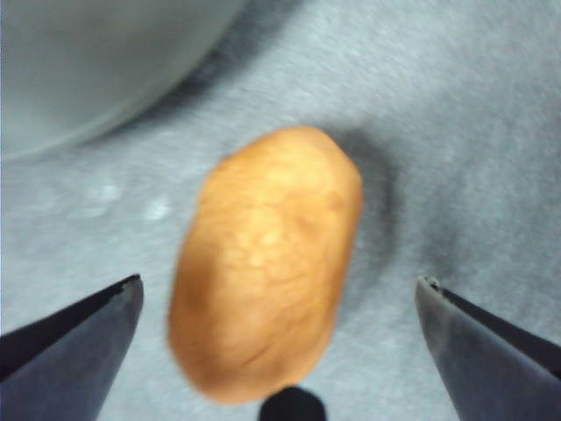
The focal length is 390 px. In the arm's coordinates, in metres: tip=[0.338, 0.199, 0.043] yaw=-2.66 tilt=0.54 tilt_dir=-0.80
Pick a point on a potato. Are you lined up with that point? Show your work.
Potato: pixel (267, 258)
Where the gripper would land: (287, 285)
Error right in the image ≈ -0.002 m
Error up in the image ≈ 0.009 m
Image right, in the arm's axes = (cos(yaw), sin(yaw)) = (cos(-2.66), sin(-2.66)) = (-0.886, -0.463)
Image up, in the arm's axes = (-sin(yaw), cos(yaw)) = (0.463, -0.886)
Move = error right × image right + error up × image up = -0.002 × (-0.886, -0.463) + 0.009 × (0.463, -0.886) = (0.006, -0.007) m
Goal = tip + move = (0.338, 0.199) + (0.006, -0.007) = (0.344, 0.192) m
Length of the move = √(0.006² + (-0.007)²) = 0.009 m
Lined up (within 0.02 m)? 0.009 < 0.02, so yes
